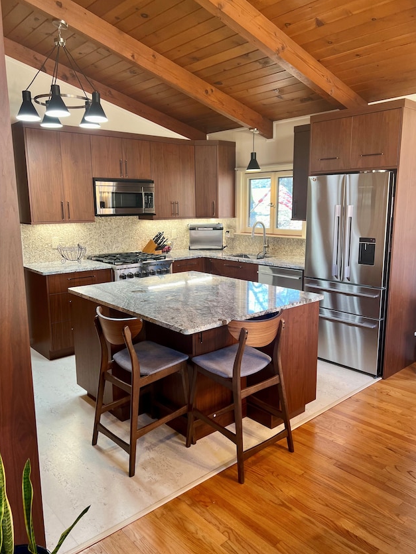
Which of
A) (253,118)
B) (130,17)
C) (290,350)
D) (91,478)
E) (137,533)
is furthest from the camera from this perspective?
(253,118)

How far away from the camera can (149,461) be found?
8.39 ft

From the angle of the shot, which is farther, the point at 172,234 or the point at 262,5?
the point at 172,234

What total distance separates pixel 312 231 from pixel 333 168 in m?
0.63

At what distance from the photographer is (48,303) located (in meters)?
4.18

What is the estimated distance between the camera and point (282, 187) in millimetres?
5362

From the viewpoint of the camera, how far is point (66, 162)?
4.49 meters

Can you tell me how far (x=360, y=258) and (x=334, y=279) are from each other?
33cm

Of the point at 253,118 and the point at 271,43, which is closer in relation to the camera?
the point at 271,43

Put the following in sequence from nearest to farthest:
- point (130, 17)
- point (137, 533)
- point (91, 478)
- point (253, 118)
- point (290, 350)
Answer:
point (137, 533) → point (91, 478) → point (290, 350) → point (130, 17) → point (253, 118)

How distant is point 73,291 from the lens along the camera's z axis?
123 inches

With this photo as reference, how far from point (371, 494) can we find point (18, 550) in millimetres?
1799

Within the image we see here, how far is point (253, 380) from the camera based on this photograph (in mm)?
2999

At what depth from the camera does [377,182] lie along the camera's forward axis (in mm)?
3581

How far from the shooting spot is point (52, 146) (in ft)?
14.3

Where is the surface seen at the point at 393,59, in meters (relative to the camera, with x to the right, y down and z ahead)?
(1.55, -1.82, 3.49)

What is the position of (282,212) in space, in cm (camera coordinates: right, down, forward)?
(97, -84, 539)

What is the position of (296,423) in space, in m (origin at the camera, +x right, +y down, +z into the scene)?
(0.64, 1.06, 3.00)

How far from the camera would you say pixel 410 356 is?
13.7 ft

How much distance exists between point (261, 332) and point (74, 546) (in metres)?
1.38

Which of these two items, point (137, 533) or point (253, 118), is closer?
point (137, 533)

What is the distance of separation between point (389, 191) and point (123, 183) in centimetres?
295

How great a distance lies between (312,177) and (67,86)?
295 cm
